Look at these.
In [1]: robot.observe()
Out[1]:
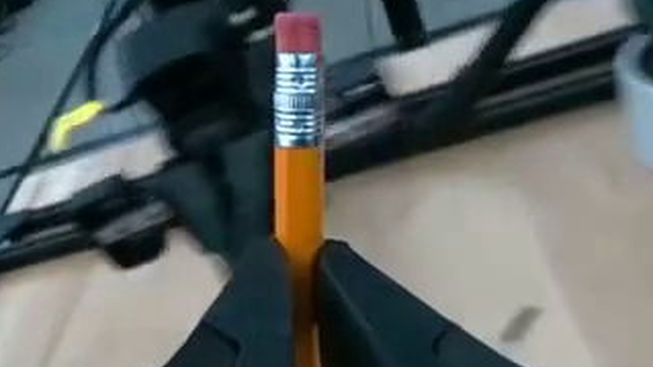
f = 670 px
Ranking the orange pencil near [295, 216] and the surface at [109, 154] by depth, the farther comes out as the surface at [109, 154].
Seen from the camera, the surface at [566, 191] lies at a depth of 0.503 m.
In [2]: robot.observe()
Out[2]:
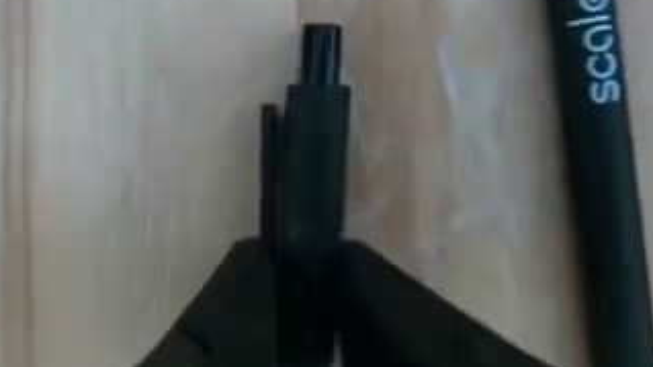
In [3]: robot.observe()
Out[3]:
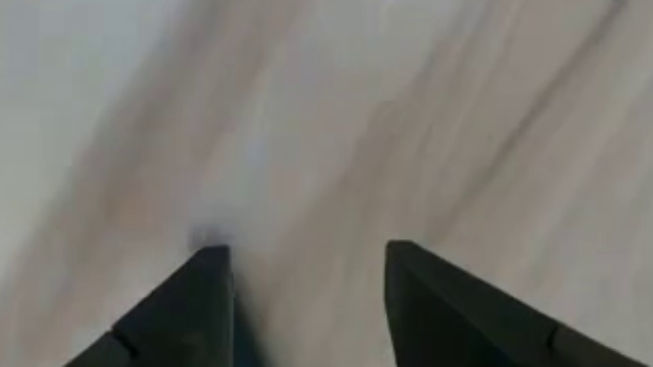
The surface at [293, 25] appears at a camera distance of 0.133 m.
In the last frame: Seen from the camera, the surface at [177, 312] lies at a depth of 0.078 m.
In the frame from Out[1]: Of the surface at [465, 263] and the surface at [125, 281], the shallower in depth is the surface at [465, 263].
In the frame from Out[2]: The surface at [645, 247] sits 0.101 m from the camera.
